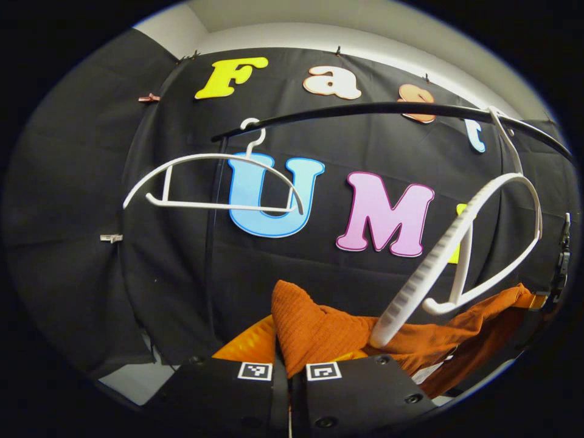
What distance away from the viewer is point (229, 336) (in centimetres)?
71.0

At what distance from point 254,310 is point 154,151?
0.841 meters

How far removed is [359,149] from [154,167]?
79.0 cm

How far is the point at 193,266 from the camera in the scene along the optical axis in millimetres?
677

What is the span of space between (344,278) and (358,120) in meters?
0.647

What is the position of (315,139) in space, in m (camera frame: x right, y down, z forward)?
(0.080, -0.307, 0.605)

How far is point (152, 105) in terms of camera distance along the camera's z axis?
581 mm

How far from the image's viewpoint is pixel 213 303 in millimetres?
694

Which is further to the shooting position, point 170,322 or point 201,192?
point 170,322

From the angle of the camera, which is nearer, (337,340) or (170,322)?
(337,340)

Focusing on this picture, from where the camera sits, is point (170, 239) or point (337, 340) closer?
point (337, 340)

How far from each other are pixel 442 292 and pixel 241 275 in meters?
0.861

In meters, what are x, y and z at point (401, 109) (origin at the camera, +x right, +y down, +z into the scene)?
(0.125, -0.142, 0.161)

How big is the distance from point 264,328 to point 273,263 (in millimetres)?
531

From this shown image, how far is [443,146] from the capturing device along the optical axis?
0.579m

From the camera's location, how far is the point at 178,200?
2.091 ft

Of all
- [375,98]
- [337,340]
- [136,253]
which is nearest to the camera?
[337,340]

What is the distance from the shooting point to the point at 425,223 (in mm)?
612

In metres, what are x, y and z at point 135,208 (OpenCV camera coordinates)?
(-0.675, -0.053, 0.644)

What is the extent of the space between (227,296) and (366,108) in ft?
2.532

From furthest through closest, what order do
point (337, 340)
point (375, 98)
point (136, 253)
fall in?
point (136, 253)
point (375, 98)
point (337, 340)

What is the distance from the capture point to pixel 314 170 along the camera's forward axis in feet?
2.003

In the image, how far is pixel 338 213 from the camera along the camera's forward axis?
0.621m
